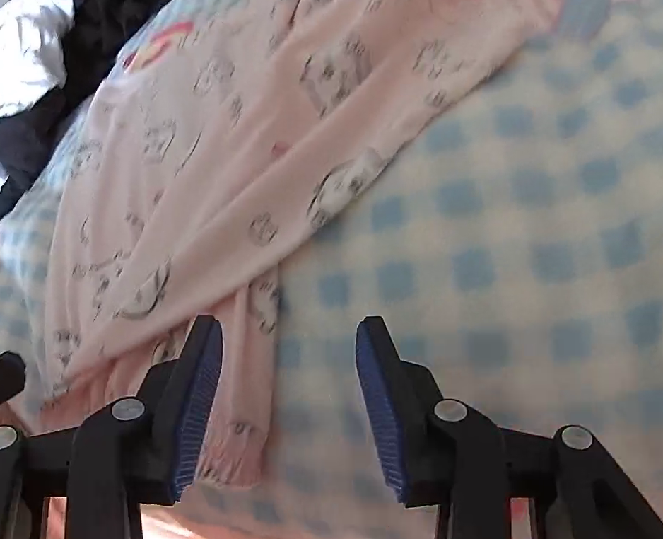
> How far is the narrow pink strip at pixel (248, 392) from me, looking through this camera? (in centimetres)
Roughly 19 cm
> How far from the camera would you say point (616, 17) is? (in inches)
Roughly 6 in
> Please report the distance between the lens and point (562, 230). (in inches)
Roughly 5 in
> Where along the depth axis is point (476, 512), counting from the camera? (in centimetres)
Roughly 6 cm
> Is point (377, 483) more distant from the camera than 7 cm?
Yes
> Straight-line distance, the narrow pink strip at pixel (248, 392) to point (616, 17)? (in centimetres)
Roughly 24 cm
